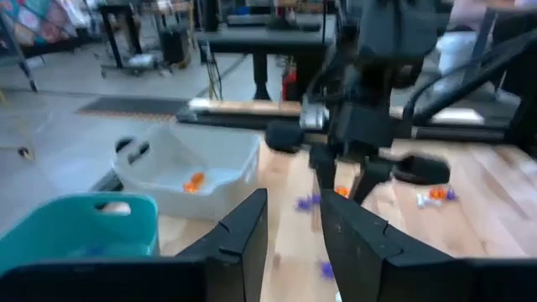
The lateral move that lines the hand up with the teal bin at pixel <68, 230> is 25.9 cm left.
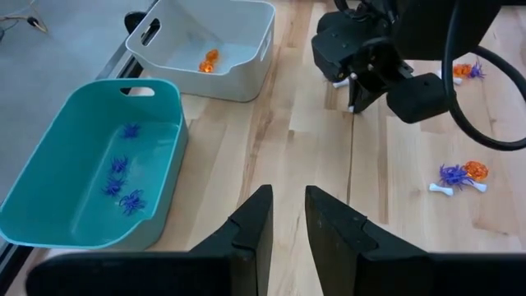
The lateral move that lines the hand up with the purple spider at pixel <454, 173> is 21.3 cm right.
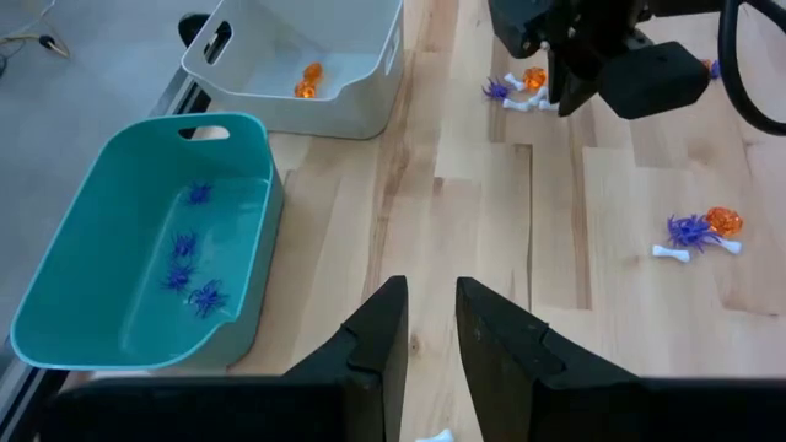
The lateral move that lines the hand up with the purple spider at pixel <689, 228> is 21.6 cm right.
